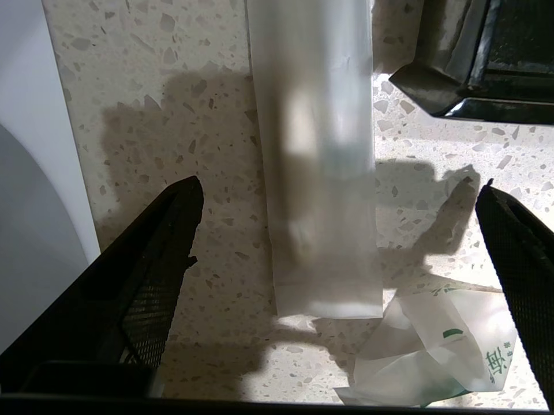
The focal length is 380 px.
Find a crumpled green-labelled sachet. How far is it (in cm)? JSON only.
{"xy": [441, 351], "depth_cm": 13.2}
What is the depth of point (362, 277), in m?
0.15
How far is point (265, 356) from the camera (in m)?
0.17
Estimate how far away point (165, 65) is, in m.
0.11
